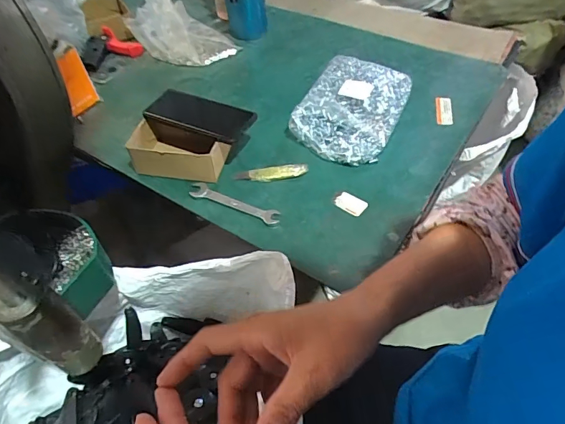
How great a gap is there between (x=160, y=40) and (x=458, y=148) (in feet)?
1.84

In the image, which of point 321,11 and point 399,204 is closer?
point 399,204

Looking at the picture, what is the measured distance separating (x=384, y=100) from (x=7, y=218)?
550 mm

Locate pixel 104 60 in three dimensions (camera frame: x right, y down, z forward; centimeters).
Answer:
(-30.8, -26.2, 74.2)

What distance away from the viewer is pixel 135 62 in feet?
2.55

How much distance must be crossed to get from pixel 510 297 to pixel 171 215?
1.866ft

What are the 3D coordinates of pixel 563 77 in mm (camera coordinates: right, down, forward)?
(941, -448, 1394)

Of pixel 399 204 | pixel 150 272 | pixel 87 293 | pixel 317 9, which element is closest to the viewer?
pixel 87 293

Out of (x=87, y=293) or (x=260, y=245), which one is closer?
(x=87, y=293)

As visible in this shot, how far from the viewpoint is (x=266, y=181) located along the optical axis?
62.4 centimetres

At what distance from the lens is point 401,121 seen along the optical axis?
28.09 inches

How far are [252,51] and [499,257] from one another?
0.70 metres

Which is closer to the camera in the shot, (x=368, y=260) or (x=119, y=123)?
(x=368, y=260)

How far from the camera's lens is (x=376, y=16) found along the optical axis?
1102mm

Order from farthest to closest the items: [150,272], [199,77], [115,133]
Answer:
1. [199,77]
2. [115,133]
3. [150,272]

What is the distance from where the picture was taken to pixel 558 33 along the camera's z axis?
52.03 inches

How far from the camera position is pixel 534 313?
9.51 inches

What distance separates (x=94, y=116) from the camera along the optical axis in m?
0.68

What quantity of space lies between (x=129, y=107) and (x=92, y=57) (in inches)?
4.44

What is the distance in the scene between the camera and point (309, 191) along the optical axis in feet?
2.01

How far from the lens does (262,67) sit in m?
0.87

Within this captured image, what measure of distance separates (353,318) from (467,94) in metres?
0.62

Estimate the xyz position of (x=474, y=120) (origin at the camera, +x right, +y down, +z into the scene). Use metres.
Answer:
(0.320, -0.152, 0.699)
